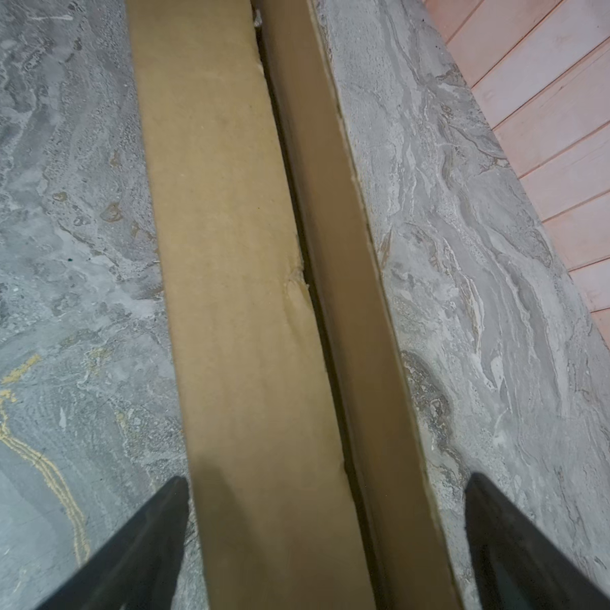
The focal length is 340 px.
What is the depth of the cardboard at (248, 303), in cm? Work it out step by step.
Physical size ≈ 4.5 cm
Opposite edges: (168, 317), (308, 294)
Size in pixels = √((308 − 168)² + (317 − 294)²) = 142 px
Distance from the camera = focal length × physical size / size in pixels = 340 × 4.5 / 142 = 10.8 cm
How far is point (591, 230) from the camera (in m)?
0.46
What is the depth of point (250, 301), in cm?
11.5
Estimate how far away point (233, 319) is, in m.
0.11
